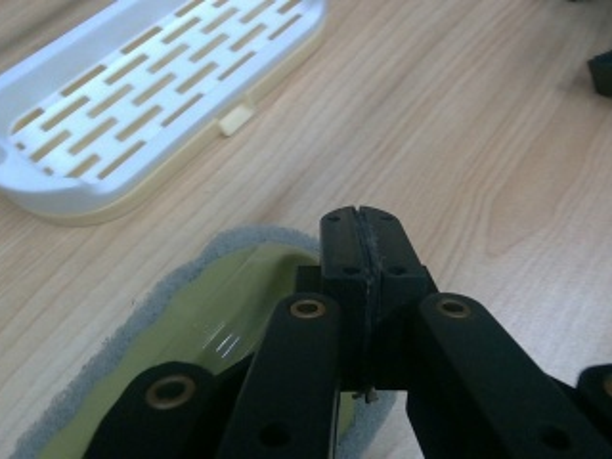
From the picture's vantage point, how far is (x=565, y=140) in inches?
7.04

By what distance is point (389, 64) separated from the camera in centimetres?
19.9

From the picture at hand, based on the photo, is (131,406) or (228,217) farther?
(228,217)

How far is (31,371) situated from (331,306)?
12.3 cm

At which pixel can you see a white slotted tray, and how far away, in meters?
(132, 94), 0.176 meters

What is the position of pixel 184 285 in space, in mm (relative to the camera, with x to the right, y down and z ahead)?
(-44, 21, 152)

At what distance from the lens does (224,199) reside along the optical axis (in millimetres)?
168

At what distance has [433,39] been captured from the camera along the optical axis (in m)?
0.205

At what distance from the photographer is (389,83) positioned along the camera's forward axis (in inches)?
7.62

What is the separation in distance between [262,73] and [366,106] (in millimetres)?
48

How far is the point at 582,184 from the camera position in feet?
0.556

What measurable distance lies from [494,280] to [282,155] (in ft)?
0.321

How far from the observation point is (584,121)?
18.3cm

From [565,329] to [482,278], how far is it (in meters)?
0.033

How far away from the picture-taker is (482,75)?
19.5 cm

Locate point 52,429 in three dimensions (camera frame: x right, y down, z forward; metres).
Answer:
(-0.081, 0.064, 0.134)

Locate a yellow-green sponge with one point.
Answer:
[199,324]

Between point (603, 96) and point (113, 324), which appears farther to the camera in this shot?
point (603, 96)

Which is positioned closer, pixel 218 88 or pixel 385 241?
pixel 385 241
